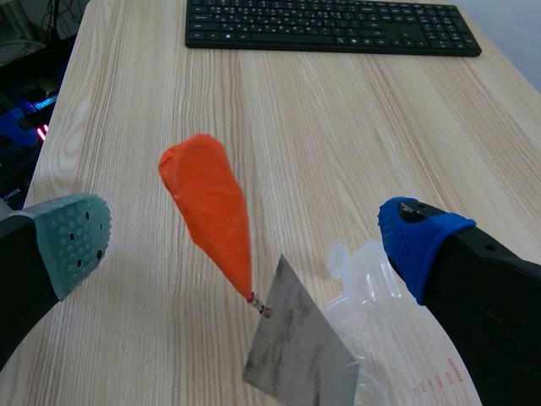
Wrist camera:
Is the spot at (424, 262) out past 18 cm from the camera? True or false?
false

